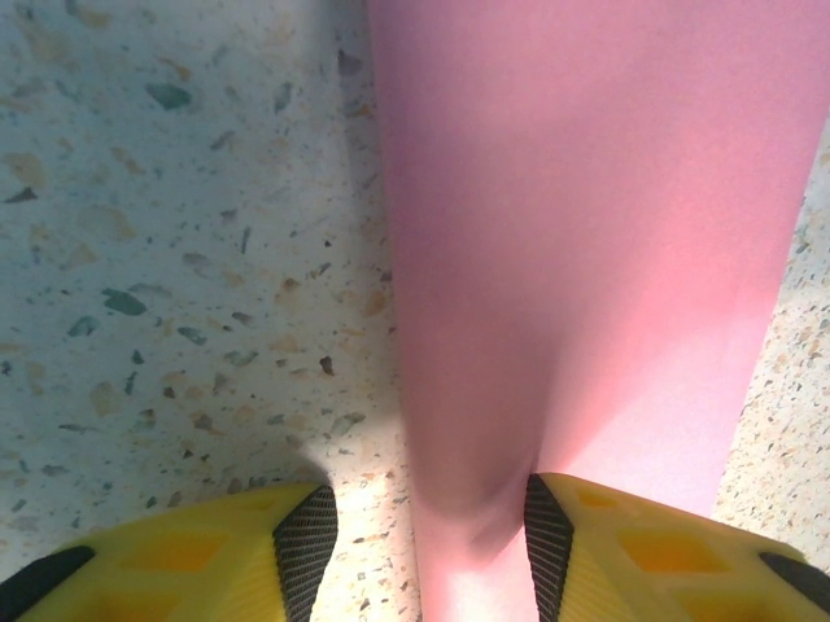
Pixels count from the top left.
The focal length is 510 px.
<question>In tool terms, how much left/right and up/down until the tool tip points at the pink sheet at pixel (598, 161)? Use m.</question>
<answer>0.03 m right; 0.06 m up.</answer>
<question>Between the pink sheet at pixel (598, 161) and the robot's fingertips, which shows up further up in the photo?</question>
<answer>The pink sheet at pixel (598, 161).</answer>
